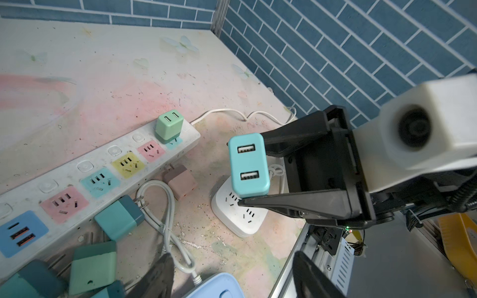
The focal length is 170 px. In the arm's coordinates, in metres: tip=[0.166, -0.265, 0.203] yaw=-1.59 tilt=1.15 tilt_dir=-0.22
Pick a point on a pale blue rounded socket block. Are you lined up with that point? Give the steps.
Pale blue rounded socket block: pixel (219, 285)
Where the gripper would land, going straight down: (172, 281)
Offset right in the picture ≈ 0.059 m
Offset up in the picture ≈ -0.004 m
Picture right, in the arm's axes = (cos(yaw), sin(yaw)) = (cos(-1.59), sin(-1.59)) = (-0.019, -1.000)
Picture up, in the arm's axes = (-sin(yaw), cos(yaw)) = (1.000, -0.019)
Move = offset right × picture right + offset up × picture up = 0.059 × (-0.019, -1.000) + (-0.004) × (1.000, -0.019) = (-0.005, -0.059) m
Goal = tip + move = (0.166, -0.265) + (-0.005, -0.059) = (0.161, -0.324) m
Distance to move = √((-0.005)² + (-0.059)²) = 0.059 m
Lined up (within 0.02 m)? 0.059 ≥ 0.02, so no
